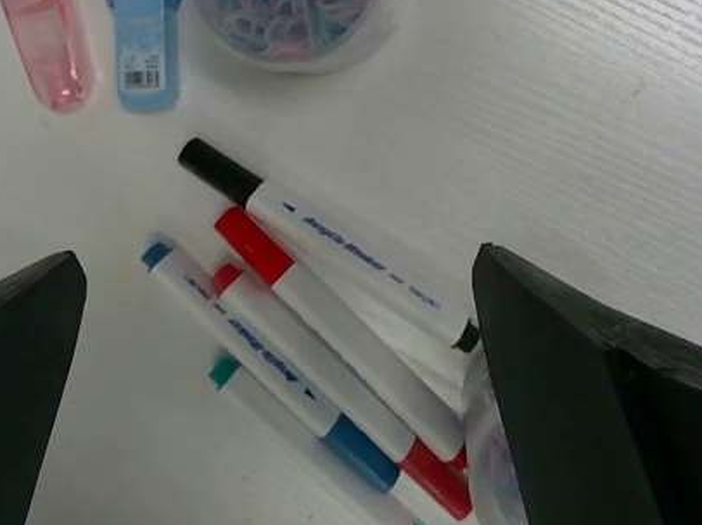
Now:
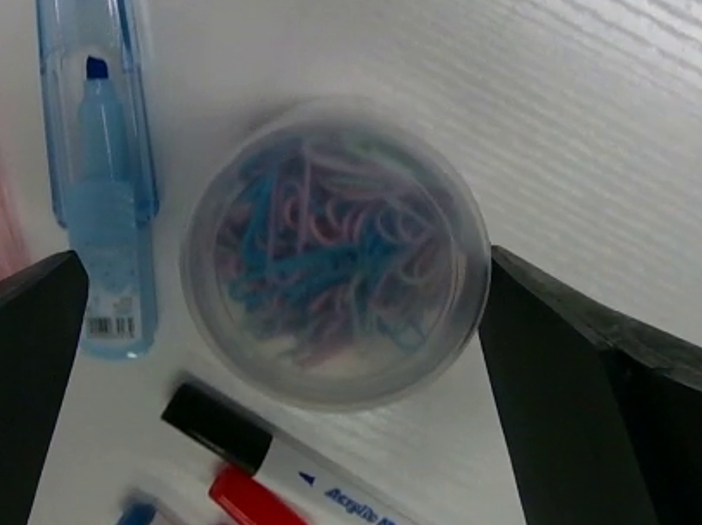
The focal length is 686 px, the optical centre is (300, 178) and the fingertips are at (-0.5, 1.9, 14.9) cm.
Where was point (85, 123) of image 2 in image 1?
out of view
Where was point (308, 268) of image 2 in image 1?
out of view
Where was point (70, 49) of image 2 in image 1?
out of view
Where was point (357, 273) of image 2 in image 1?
out of view
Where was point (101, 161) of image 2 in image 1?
out of view
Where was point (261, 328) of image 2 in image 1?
[236, 26]
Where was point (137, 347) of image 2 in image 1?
[162, 96]
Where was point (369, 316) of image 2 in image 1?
[316, 14]
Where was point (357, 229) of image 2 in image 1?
out of view
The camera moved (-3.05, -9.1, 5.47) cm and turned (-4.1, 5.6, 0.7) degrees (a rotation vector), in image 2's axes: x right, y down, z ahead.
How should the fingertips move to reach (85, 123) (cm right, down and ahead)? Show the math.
In image 1: out of view, so can't triangulate
Depth by eye: about 17.4 cm
Right of the camera = (x - centre x) * depth / focal length = (85 - 300) * 17.4 / 686 = -5.5 cm
Down from the camera = (y - centre y) * depth / focal length = (123 - 178) * 17.4 / 686 = -1.4 cm
Offset = (right, down, depth) - fingertips = (-5.5, -1.4, 17.4) - (-0.5, 1.9, 14.9) = (-5.0, -3.3, 2.5) cm
If I closed now, would that point be between the fingertips? no
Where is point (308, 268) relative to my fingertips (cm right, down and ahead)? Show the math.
In image 1: out of view, so can't triangulate
Depth by eye: about 14.0 cm
Right of the camera = (x - centre x) * depth / focal length = (308 - 300) * 14.0 / 686 = 0.2 cm
Down from the camera = (y - centre y) * depth / focal length = (268 - 178) * 14.0 / 686 = 1.8 cm
Offset = (right, down, depth) - fingertips = (0.2, 1.8, 14.0) - (-0.5, 1.9, 14.9) = (0.7, -0.1, -0.9) cm
If I closed now, would that point be between the fingertips? yes
